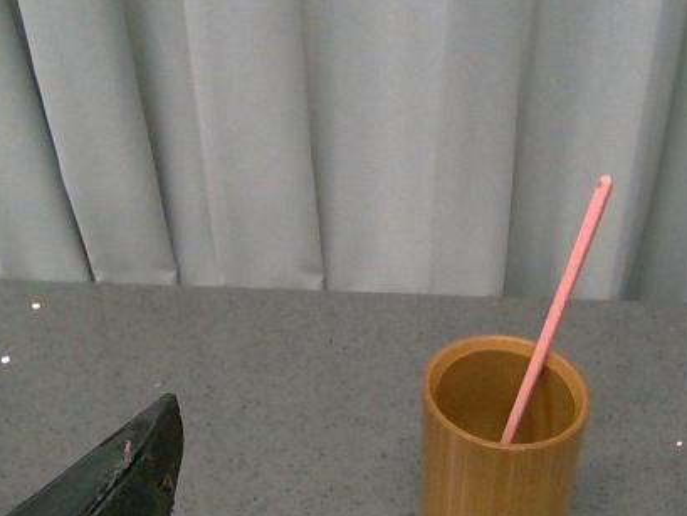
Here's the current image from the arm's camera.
[request] How far do I shift left or right to line up with the chopstick, in cm? No need to be exact. Don't use digits.
[reply] right by eight centimetres
[request] Alignment to the holder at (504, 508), two components please: lateral and vertical. Give it in cm. No need to be exact. Don't use digits.
[reply] right by five centimetres, then down by nineteen centimetres
[request] How far ahead, along the approach direction, is the chopstick from the gripper fingers, in cm? No need to be exact. Don't use digits.
[reply] twenty-one centimetres
[request] Depth of the holder from the viewer, in cm? No need to be exact. Don't use digits.
[reply] thirty-two centimetres
